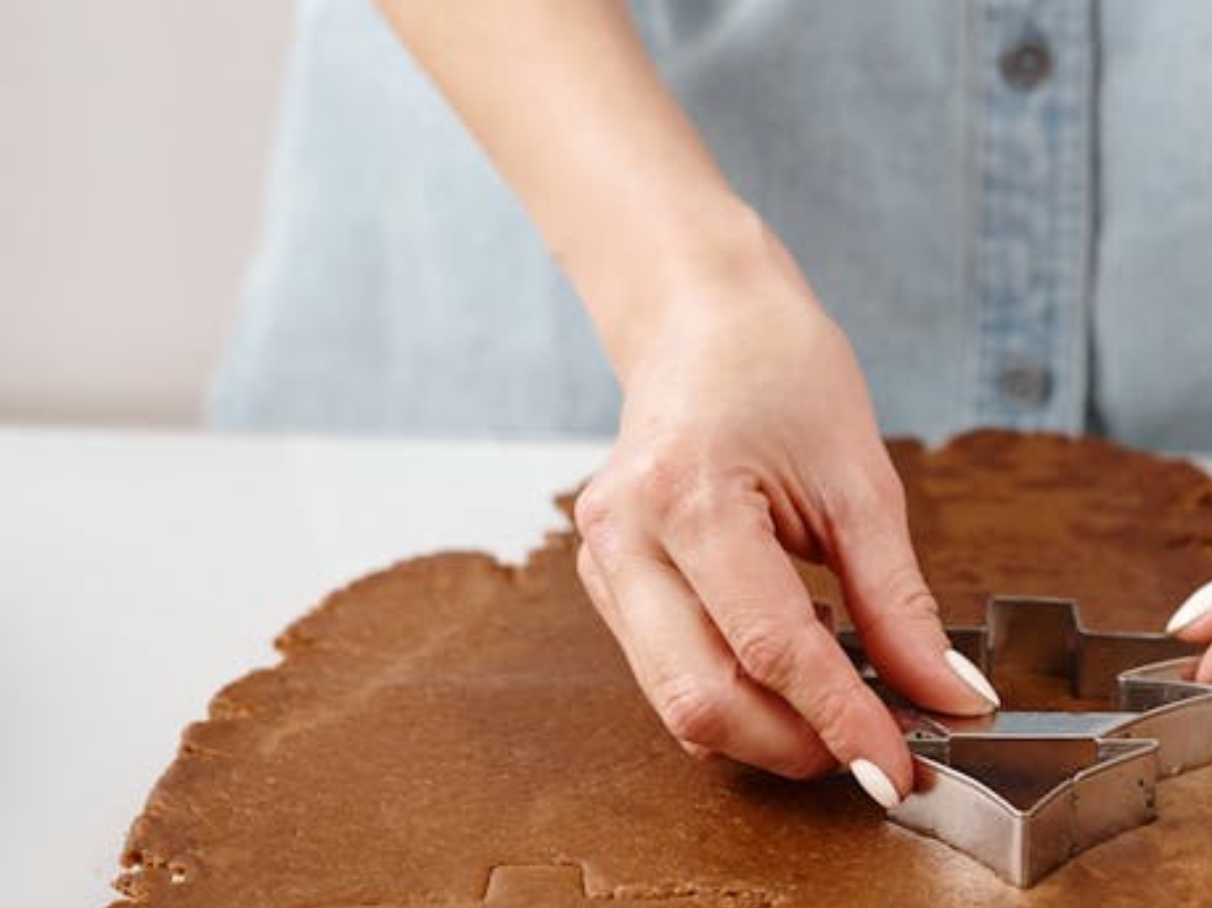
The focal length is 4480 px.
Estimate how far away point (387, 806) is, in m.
1.038
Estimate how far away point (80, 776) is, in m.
1.080
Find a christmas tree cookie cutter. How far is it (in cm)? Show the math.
Pixel: (1051, 750)
Endpoints: (893, 814), (1192, 679)
Apparent size = √((1192 − 893)² + (814 − 679)²) = 328 px
True size ≈ 7.6 cm
Distance = focal length × true size / apparent size = 4480 × 7.6 / 328 = 103.8 cm
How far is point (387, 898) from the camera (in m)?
0.993
